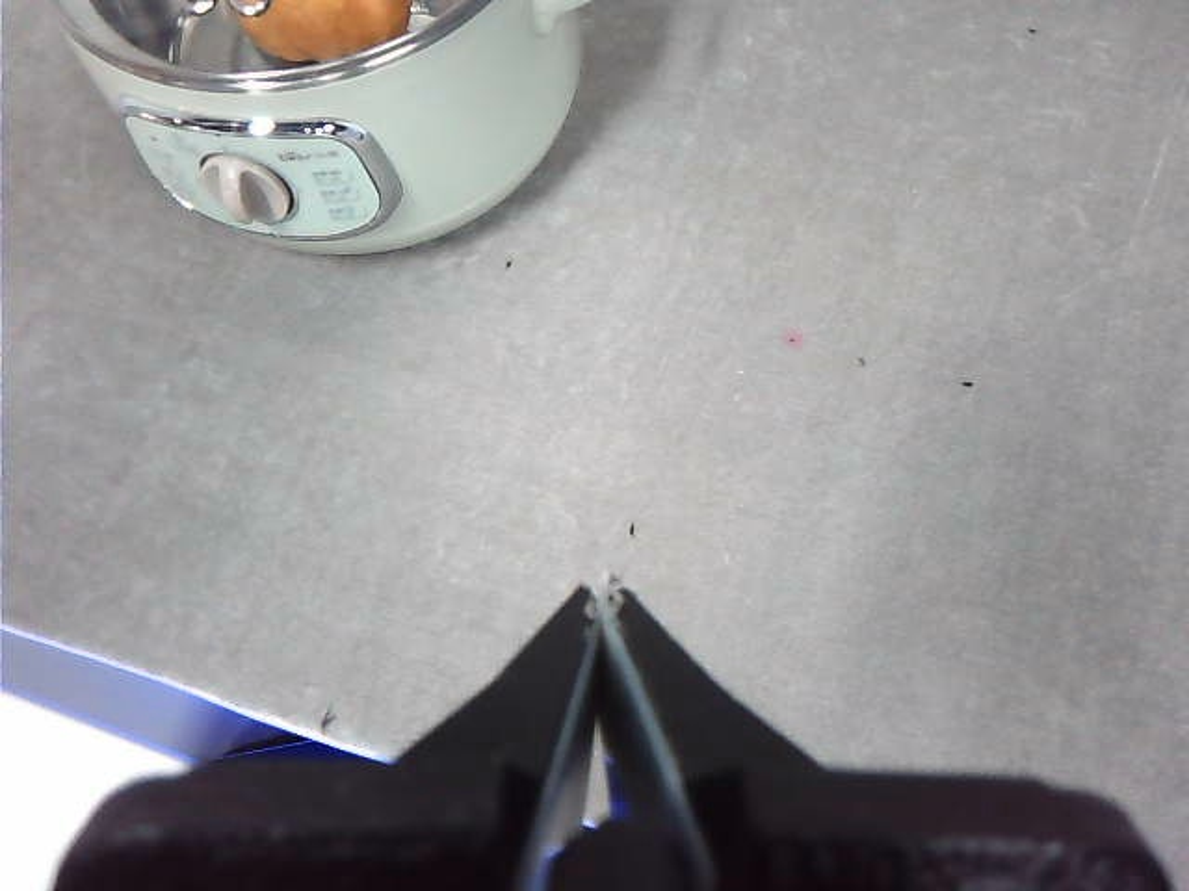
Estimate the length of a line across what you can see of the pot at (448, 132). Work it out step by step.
Real size ≈ 20.6 cm
Edge pixels: (125, 128), (561, 128)
Size in the image = 561 − 125 = 436 px
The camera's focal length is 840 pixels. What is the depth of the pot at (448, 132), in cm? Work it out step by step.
Distance from the camera = focal length × real size ÷ size in the image = 840 × 20.6 ÷ 436 = 39.7 cm
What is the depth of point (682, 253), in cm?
46.2
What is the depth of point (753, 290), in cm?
45.2
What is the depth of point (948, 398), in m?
0.427
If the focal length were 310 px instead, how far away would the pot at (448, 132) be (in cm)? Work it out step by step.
Distance from the camera = focal length × real size ÷ size in the image = 310 × 20.6 ÷ 436 = 14.6 cm
